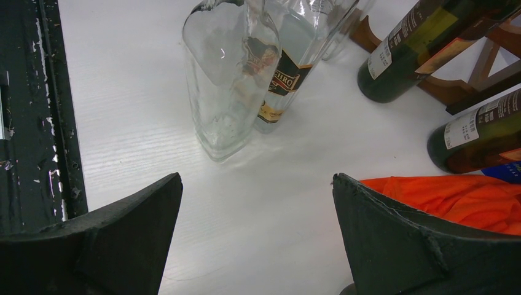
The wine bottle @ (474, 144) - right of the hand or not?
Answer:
Yes
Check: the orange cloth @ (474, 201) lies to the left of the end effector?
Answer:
No
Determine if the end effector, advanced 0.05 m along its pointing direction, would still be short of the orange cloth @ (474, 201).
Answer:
Yes
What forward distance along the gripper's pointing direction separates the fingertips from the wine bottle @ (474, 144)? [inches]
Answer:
4.9 in
